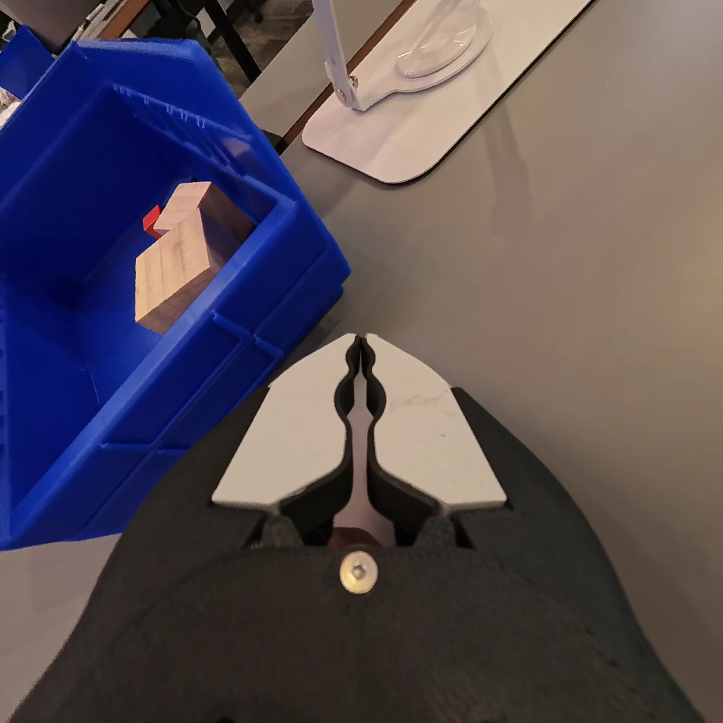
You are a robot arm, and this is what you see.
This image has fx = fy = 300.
What's the camera depth reading for the point at (633, 16) in inches? A rough figure will do. Digits only. Answer: 7
How far away does the blue plastic bin seen at (196, 391) sit from the point where this was shot in inches? A rough figure will do. Digits only. Answer: 6
From the blue plastic bin seen at (196, 391), how far is the white mat seen at (411, 148) in inches? A rough figure will do. Digits only. Answer: 9
